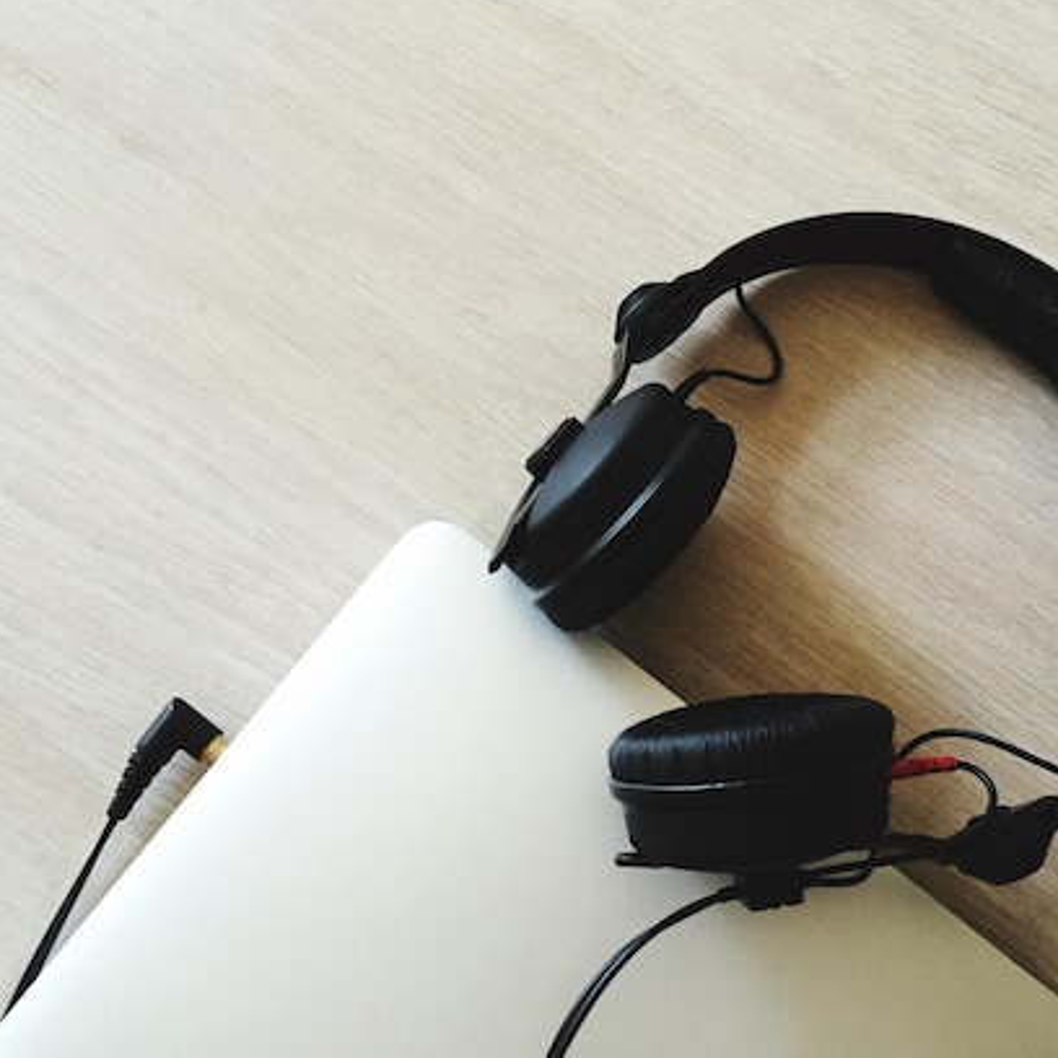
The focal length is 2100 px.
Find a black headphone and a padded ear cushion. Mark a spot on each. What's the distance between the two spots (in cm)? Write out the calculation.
Black headphone: at (844, 742), depth ≈ 48.9 cm
Padded ear cushion: at (755, 781), depth ≈ 48.4 cm
Offset across the image ≈ 2.3 cm
Depth offset = 48.9 − 48.4 = 0.5 cm
Distance = √(offset across the image² + depth offset²) = √(2.3² + 0.5²) = 2.4 cm
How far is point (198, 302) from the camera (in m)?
0.584
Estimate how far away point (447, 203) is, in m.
0.588
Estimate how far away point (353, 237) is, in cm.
58.7
